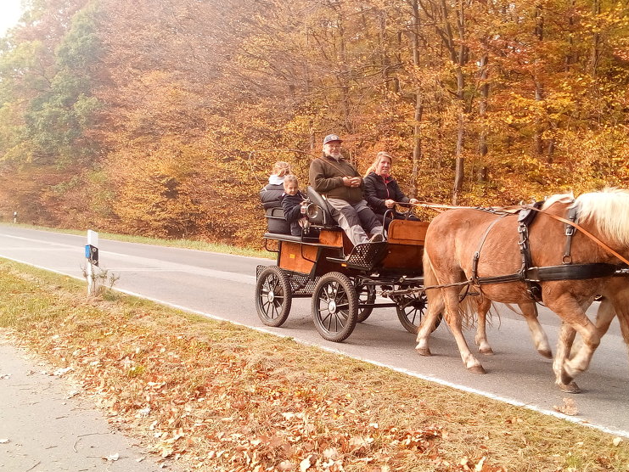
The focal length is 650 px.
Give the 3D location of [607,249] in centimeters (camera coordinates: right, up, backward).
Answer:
(244, -11, -535)

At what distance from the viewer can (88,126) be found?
42.3 meters

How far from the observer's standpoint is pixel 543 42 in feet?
54.9

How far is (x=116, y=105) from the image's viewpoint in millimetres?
40012

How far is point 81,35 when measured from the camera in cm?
4280

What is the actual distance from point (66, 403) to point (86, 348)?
1.85 meters

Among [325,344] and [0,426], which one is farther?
[325,344]

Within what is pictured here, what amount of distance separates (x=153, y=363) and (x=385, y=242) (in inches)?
114

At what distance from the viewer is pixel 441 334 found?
8670 mm

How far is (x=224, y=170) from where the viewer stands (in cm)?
2657

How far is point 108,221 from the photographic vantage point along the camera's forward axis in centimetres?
3647

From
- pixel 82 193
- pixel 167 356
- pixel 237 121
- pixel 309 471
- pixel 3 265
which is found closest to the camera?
pixel 309 471

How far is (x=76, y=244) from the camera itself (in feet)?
82.3

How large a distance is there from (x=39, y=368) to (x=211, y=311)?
10.8 ft

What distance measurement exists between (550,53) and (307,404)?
14.5 metres

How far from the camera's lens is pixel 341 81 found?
848 inches

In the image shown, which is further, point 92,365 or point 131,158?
point 131,158

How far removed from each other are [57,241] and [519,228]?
23589 mm

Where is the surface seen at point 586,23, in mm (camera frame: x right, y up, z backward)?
(6653, 5198, -15917)

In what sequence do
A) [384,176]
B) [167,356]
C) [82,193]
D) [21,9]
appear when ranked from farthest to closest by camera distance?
[21,9], [82,193], [384,176], [167,356]

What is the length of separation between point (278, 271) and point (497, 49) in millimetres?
10916

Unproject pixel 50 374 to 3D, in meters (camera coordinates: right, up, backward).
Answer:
(-2.75, -1.45, -6.80)

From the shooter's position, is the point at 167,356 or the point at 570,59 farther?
the point at 570,59
